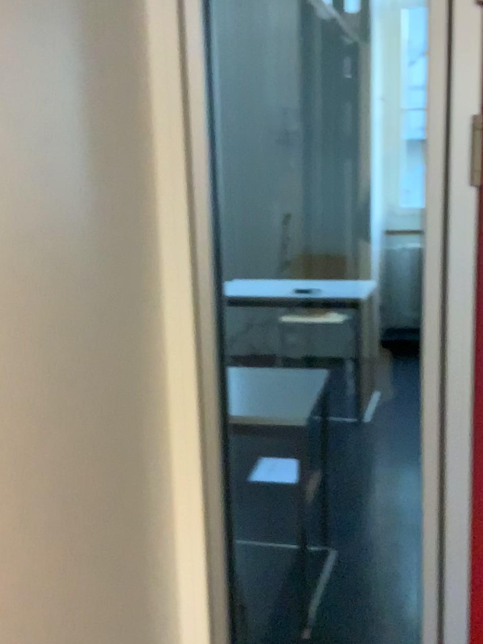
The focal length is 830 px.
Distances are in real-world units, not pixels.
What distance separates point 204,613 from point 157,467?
1.24 ft

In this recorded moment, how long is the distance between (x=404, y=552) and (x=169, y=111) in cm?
227

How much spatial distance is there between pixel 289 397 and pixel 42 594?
1925mm

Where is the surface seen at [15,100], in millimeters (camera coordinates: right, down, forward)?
(-293, -287, 1079)

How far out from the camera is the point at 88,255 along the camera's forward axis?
131 cm

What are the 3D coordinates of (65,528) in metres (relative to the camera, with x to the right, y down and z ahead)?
(-0.26, 0.31, 1.25)

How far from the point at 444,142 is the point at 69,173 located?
2.16 ft

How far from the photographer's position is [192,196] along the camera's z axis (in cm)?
161

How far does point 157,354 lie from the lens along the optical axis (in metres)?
1.63

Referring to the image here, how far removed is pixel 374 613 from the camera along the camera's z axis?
282 centimetres

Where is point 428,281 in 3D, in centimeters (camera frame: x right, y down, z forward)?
(35, -7, 154)

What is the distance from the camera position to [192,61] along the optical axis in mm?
1563

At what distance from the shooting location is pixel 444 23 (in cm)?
142

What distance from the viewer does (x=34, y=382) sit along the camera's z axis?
45.1 inches

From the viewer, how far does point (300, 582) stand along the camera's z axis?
9.98ft

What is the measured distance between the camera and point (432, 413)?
5.11 feet

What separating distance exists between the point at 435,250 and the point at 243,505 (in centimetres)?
237

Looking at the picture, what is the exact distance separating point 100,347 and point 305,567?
2047 millimetres
